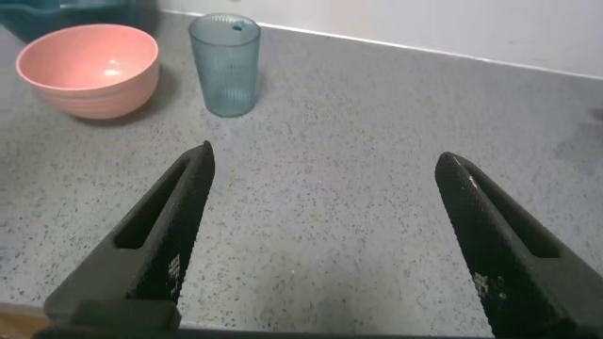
Range to point (251, 130) in cm?

Around 41.0 centimetres.

Where in the image do you see the speckled grey bench, and how far from the camera (in cm)? It may not be in the frame, in which case answer "N/A".

(378, 188), 36.9 centimetres

How far is point (306, 69) from point (128, 282) in cm?

Around 50.2 centimetres.

